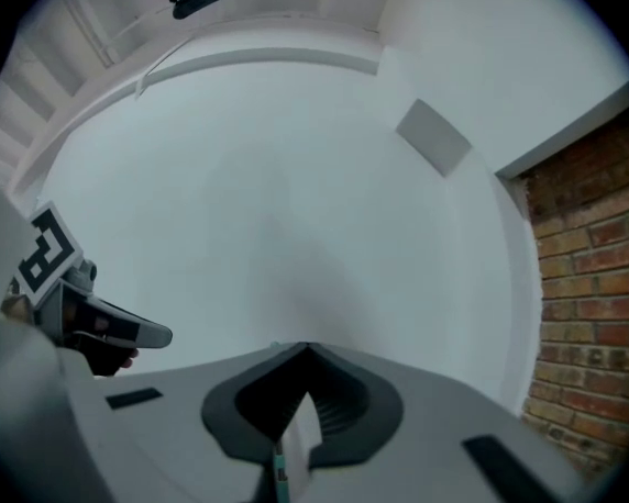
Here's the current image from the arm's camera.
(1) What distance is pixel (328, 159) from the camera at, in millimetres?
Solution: 398
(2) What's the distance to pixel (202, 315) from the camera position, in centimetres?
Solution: 29.4
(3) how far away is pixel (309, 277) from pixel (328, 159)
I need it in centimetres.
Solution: 30.0
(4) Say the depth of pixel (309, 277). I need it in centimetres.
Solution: 33.6
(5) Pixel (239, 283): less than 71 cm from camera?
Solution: yep
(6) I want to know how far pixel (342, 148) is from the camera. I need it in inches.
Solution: 16.2
